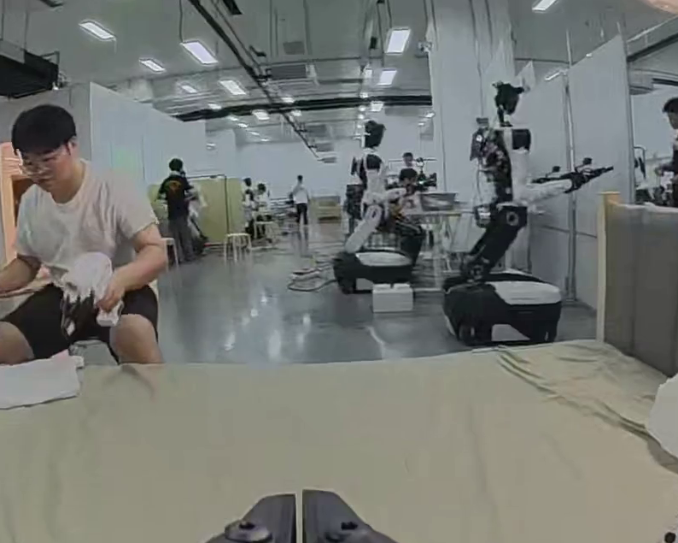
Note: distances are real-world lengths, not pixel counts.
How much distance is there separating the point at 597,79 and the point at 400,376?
8.727 feet

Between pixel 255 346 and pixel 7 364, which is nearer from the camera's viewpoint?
pixel 7 364

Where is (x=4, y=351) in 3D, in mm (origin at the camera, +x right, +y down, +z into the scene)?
(-1009, 239, 1226)

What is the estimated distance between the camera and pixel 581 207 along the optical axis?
321.8 centimetres

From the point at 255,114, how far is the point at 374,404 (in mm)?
6950

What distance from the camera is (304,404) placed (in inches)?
35.90

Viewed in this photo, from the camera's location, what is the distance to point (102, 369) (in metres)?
1.13

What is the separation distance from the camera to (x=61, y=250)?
145.0cm

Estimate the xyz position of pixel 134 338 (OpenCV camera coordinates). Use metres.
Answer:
(-0.586, 0.190, 1.303)

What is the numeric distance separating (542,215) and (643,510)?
3812mm

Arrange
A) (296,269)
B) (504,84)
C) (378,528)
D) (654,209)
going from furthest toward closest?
(296,269)
(504,84)
(654,209)
(378,528)

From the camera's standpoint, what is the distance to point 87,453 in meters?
0.71

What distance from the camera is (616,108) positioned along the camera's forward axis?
2.48m

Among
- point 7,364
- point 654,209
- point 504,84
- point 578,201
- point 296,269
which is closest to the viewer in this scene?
point 654,209

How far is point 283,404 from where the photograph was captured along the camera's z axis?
914 millimetres

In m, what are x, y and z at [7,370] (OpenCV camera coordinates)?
(-0.886, 0.262, 1.082)

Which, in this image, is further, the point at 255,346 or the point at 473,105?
the point at 473,105

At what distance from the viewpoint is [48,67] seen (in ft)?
19.93

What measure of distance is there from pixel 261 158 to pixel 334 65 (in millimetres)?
1933

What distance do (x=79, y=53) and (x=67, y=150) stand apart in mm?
6846

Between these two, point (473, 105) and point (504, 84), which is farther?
point (473, 105)

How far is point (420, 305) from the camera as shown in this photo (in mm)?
3699

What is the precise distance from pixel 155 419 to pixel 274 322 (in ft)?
8.92
